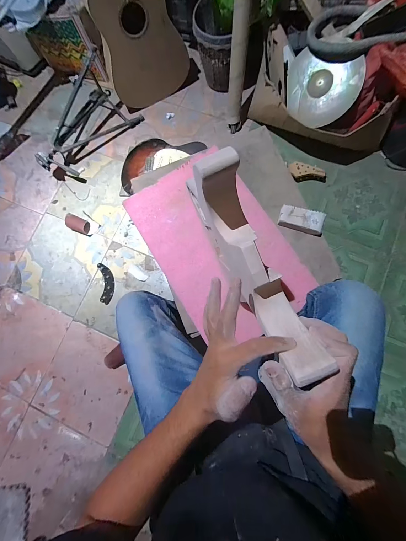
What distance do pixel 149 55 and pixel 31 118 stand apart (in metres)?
0.711

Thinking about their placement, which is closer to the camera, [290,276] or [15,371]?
[290,276]

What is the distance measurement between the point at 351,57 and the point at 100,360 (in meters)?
1.521

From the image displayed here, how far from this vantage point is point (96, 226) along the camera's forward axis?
1139mm

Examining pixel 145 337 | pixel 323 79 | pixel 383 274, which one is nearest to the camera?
pixel 145 337

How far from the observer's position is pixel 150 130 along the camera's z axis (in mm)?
1199

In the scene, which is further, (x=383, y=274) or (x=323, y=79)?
(x=383, y=274)

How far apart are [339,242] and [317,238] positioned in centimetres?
48.4

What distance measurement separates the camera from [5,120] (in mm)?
1297

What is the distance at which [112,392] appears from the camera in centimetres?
101.8

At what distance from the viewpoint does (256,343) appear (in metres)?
0.258

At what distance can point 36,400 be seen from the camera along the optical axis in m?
1.030

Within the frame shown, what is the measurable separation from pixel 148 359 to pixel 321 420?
348 millimetres

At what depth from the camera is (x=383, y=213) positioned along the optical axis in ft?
3.444

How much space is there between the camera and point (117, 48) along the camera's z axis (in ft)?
3.162

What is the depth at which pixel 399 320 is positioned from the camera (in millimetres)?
963

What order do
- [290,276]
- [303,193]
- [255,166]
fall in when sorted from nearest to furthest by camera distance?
[290,276] → [255,166] → [303,193]

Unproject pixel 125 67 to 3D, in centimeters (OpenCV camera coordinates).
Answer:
(-34.0, -89.6, 103.6)

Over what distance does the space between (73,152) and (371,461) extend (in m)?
1.900

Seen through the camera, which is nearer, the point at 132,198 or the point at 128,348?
the point at 128,348

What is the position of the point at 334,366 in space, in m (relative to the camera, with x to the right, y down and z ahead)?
(0.127, 0.093, 0.228)

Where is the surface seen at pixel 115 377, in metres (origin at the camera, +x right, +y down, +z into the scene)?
(-0.383, 0.467, 1.025)

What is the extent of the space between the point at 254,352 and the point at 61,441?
1169 mm
